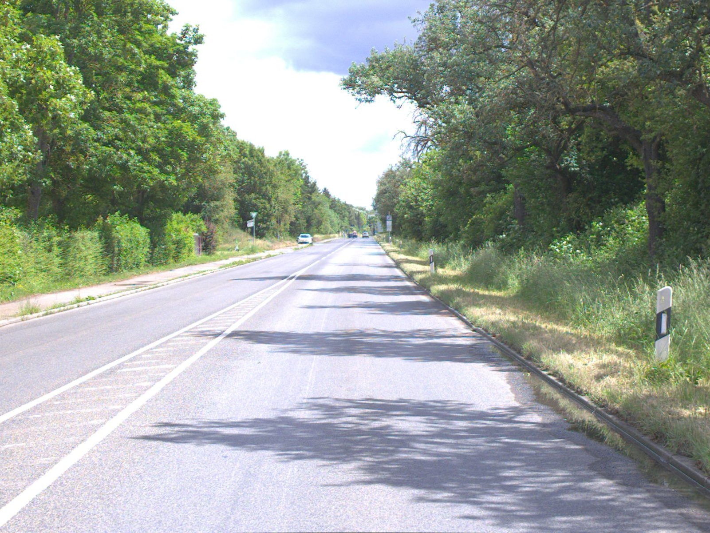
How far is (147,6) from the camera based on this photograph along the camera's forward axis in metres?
52.8

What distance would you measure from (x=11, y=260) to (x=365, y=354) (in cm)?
2661

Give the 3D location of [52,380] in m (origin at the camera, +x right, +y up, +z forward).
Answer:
(-3.31, -1.24, 16.64)

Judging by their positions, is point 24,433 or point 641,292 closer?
point 24,433

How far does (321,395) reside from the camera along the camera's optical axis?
48.3ft

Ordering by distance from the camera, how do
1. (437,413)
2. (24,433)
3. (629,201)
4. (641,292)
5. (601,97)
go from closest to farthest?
(24,433) < (437,413) < (641,292) < (601,97) < (629,201)

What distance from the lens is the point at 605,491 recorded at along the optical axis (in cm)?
928

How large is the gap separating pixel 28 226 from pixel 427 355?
28.9 metres

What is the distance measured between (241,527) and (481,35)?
1461 inches

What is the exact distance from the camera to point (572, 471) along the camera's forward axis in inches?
399

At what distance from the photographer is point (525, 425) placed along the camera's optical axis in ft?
41.4

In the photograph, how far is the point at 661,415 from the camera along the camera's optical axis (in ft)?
37.6

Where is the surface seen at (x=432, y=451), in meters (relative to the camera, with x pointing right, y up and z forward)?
(0.56, -1.33, 11.05)

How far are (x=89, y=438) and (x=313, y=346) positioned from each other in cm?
960

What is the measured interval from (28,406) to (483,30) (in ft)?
106

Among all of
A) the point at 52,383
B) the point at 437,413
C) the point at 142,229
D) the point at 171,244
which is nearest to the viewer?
the point at 437,413

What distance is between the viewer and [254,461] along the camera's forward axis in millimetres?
10487

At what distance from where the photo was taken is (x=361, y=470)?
997 centimetres

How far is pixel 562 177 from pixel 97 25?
17.5 metres

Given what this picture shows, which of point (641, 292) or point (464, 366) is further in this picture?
point (641, 292)

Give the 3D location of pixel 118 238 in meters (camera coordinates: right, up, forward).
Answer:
(-9.63, 1.15, 61.94)

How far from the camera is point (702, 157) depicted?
94.5ft

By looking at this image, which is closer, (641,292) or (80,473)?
(80,473)
